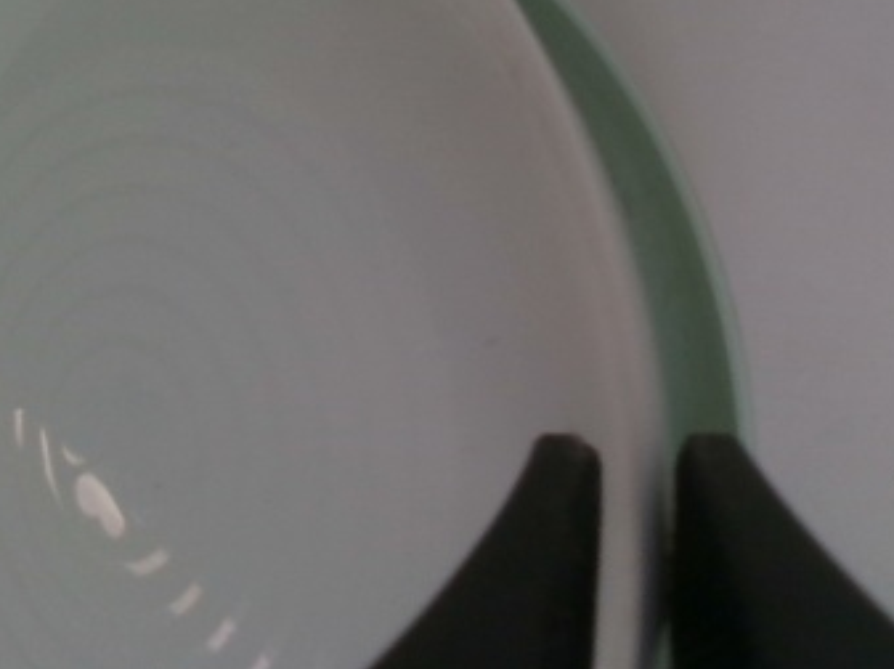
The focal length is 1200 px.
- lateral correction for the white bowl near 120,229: left
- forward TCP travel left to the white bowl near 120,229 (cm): 8
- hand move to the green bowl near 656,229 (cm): right: 1, up: 0 and forward: 7
